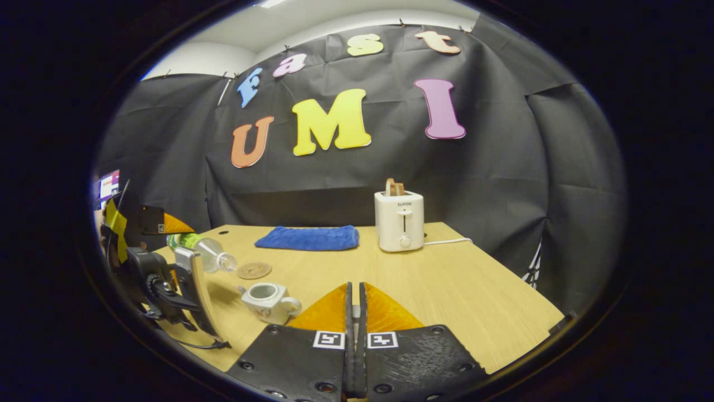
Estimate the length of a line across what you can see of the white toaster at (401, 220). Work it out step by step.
Physical span: about 12.7 cm
Endpoints: (375, 222), (423, 220)
Span in pixels = sqrt((423 - 375)^2 + (222 - 220)^2) = 48 px
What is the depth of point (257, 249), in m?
0.488
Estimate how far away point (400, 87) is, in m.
0.569
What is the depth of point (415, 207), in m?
0.429
